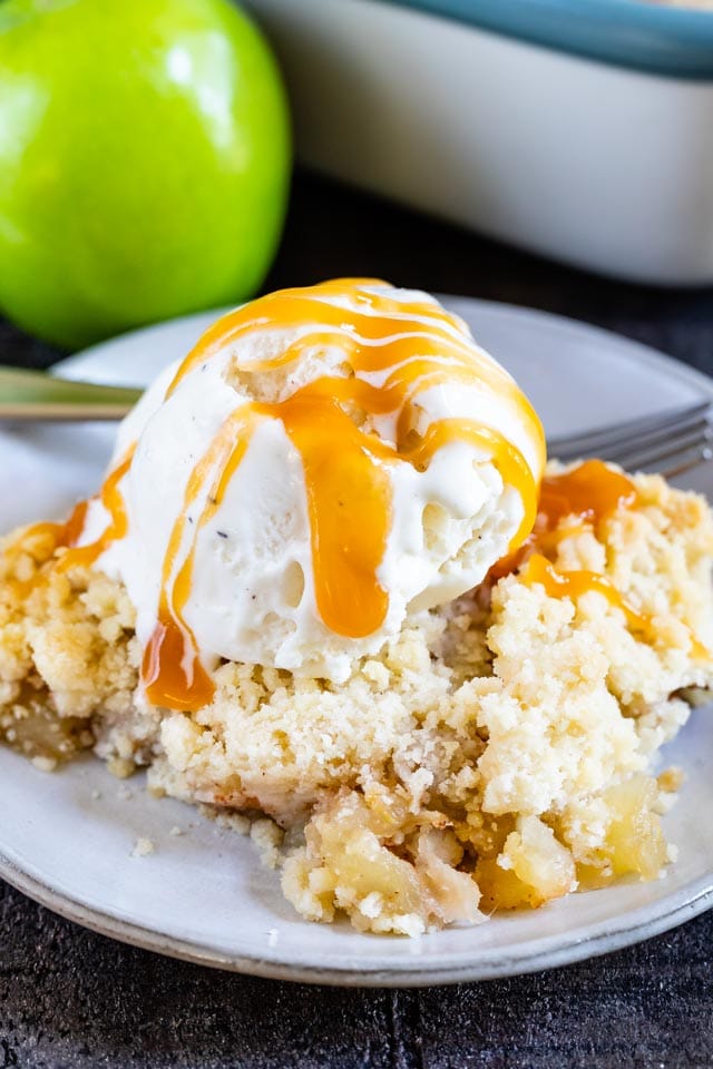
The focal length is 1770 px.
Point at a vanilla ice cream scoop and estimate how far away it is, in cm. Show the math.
Position in the image: (311, 483)
Opposite edges: (134, 600), (498, 366)
Span in the image = sqrt((498 - 134)**2 + (600 - 366)**2) = 433 px
Physical span ~ 6.3 cm
Distance from the camera = focal length * physical span / span in the image = 1770 * 6.3 / 433 = 25.8 cm
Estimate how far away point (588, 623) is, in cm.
26.6
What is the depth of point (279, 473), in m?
0.250
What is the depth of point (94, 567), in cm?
28.0
